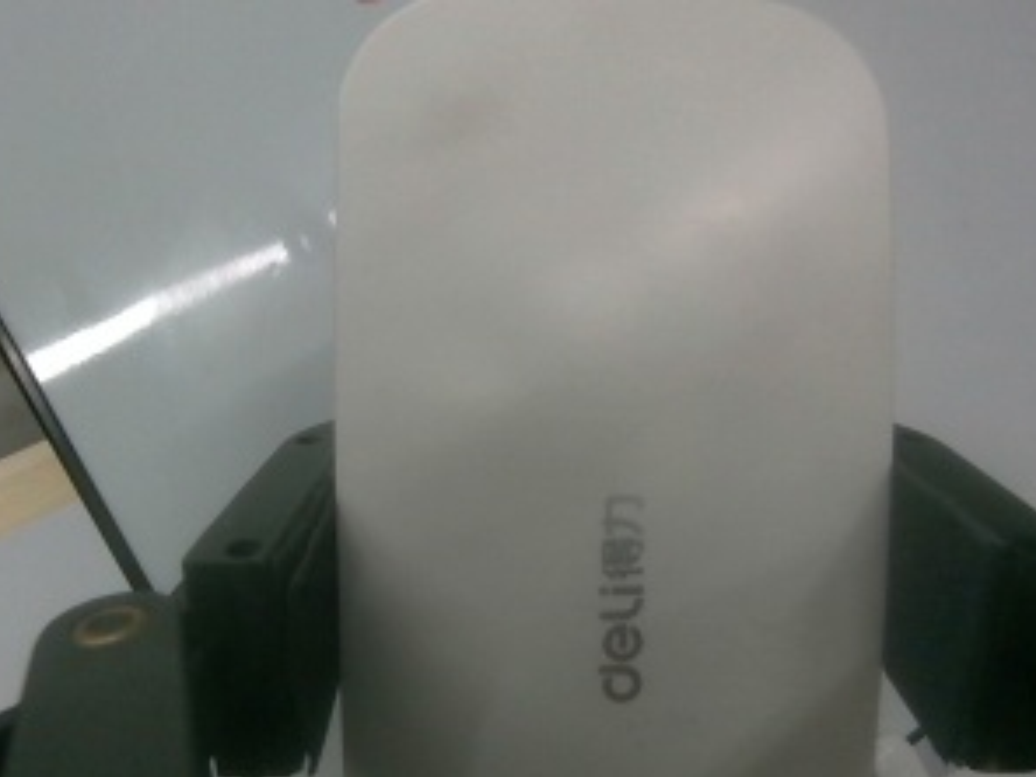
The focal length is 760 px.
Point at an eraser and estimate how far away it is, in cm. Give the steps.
Location: (607, 435)
Edges: (337, 419), (890, 419)
Apparent size = 890 - 337 = 553 px
Actual size ≈ 6.3 cm
Distance from the camera = focal length · actual size / apparent size = 760 · 6.3 / 553 = 8.7 cm
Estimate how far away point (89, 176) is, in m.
0.146
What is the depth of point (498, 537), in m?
0.083
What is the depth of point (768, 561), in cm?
8.5
